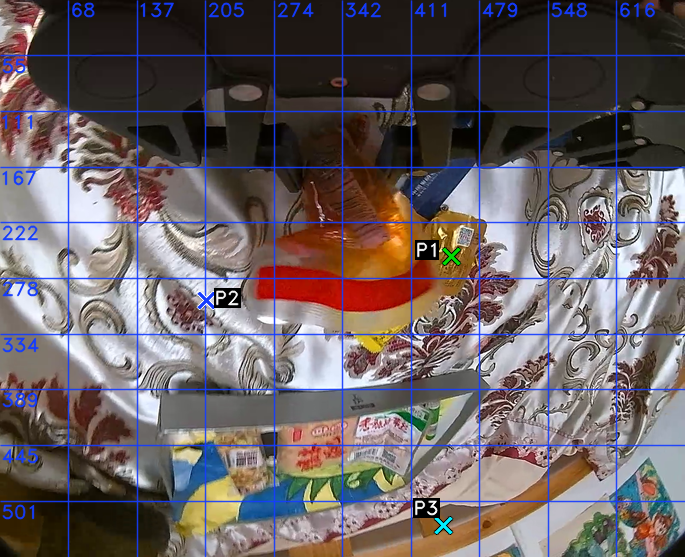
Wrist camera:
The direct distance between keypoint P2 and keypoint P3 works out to 0.639 meters.
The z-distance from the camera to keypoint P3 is 0.448 meters.
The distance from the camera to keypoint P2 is 0.181 meters.
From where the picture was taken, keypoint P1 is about 0.215 meters away.
